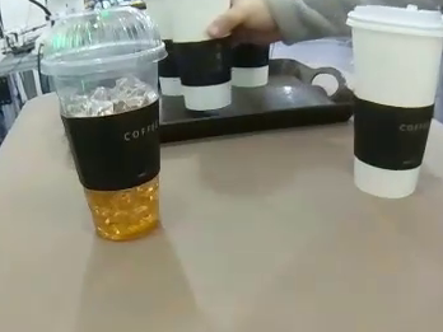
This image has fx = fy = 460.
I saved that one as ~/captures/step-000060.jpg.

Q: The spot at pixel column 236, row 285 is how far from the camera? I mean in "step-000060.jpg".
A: approximately 304 millimetres
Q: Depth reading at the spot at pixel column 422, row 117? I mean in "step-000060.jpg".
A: approximately 369 millimetres
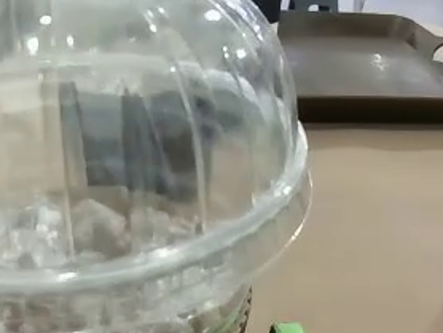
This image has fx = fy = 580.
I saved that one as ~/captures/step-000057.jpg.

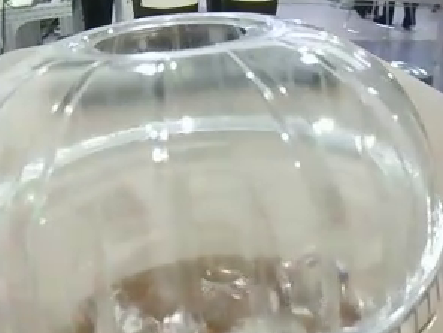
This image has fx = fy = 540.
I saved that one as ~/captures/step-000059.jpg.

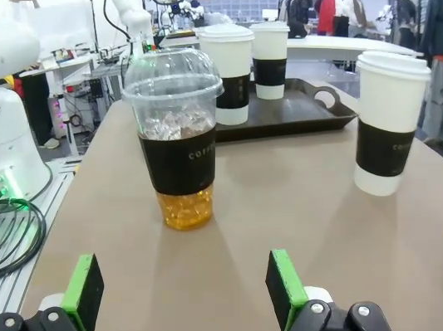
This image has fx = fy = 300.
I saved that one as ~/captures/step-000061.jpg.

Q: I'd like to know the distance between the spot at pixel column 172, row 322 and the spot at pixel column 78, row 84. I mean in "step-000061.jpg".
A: approximately 2501 millimetres
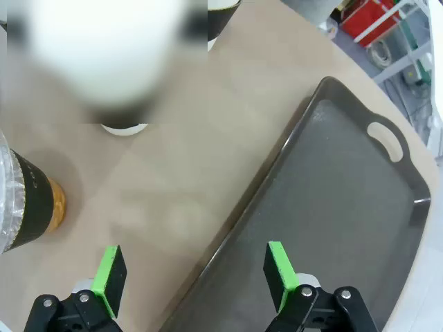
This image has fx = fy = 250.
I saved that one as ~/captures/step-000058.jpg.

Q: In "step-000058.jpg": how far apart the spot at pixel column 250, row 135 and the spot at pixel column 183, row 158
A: approximately 79 millimetres
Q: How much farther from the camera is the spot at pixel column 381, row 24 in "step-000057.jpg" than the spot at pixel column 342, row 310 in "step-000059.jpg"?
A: 616 millimetres
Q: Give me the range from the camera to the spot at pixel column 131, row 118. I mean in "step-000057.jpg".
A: approximately 74 millimetres
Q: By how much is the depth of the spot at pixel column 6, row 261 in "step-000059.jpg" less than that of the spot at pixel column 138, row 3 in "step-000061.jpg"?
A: 1986 millimetres
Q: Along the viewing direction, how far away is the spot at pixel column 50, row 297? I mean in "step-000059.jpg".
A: approximately 86 millimetres
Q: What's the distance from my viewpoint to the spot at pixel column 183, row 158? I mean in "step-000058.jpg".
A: approximately 254 millimetres
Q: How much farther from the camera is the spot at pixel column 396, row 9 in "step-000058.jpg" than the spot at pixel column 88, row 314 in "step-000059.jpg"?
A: 1161 millimetres
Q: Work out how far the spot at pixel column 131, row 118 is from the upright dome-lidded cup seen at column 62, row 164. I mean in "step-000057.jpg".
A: approximately 11 millimetres
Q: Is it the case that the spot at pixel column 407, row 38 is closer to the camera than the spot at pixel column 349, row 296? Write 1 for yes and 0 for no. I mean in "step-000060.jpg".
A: 0
